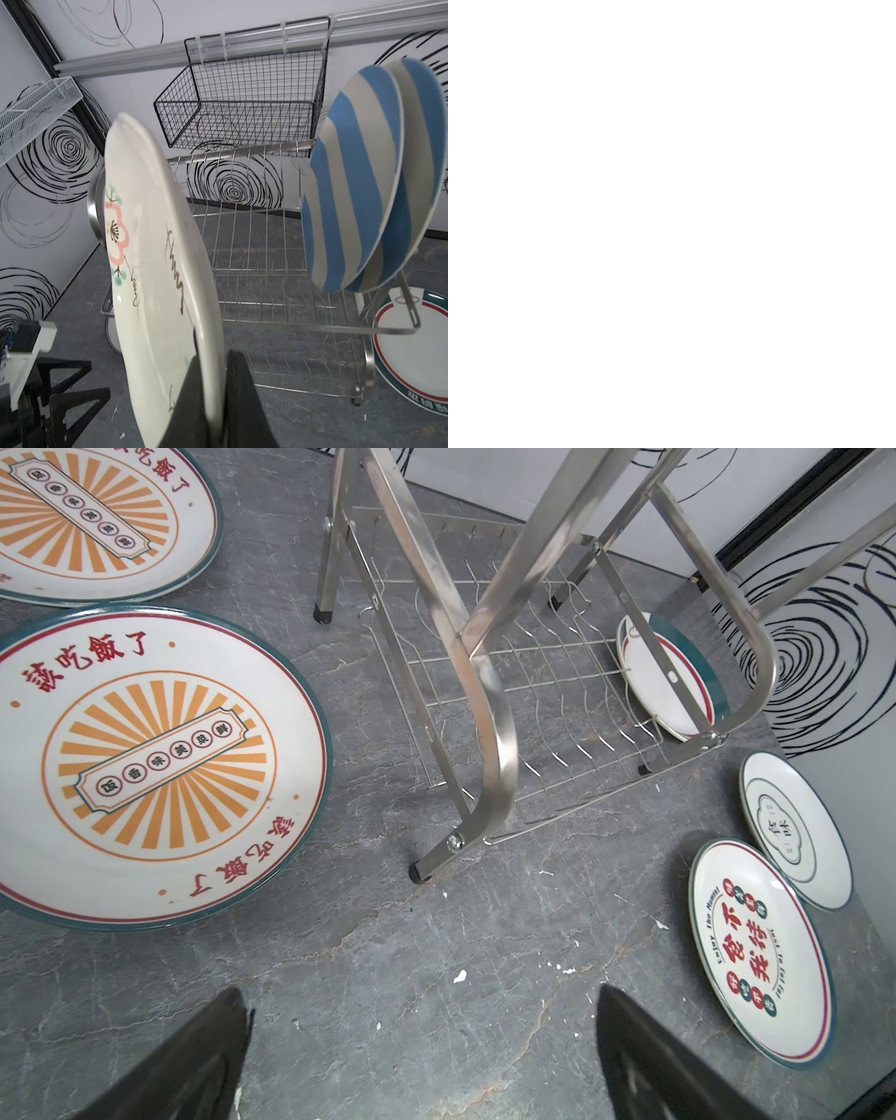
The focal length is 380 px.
The straight-line distance between the spot at (351, 988) and the dish rack located at (494, 727) is 7.0 inches.
Relative to the camera, the spot at (616, 860) is deeper than the dish rack located at (494, 727) by 8.3 inches.
Checking the spot at (5, 885) against the spot at (362, 693), the one with less depth is the spot at (5, 885).
The spot at (349, 665) has a depth from the camera of 12.9 inches.
The distance between the lens and the spot at (78, 470) is 10.8 inches.
The spot at (351, 988) appears at a camera distance of 9.2 inches.
The distance between the lens and the spot at (317, 757) is 10.2 inches.
Between the spot at (5, 885) and the spot at (78, 470), the distance is 11.8 inches.
